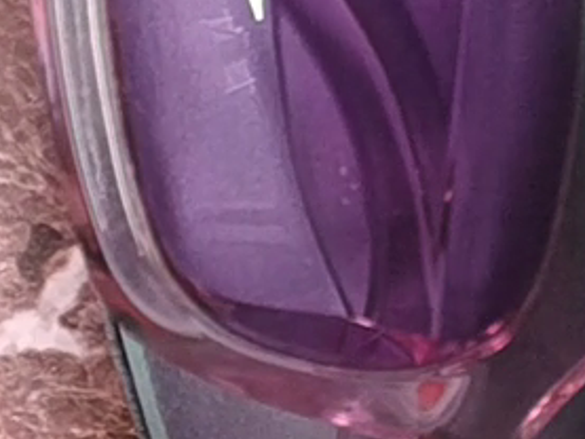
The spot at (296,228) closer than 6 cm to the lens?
No.

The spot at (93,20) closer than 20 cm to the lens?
Yes.

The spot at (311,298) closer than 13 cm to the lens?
Yes.

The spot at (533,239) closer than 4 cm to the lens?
No.

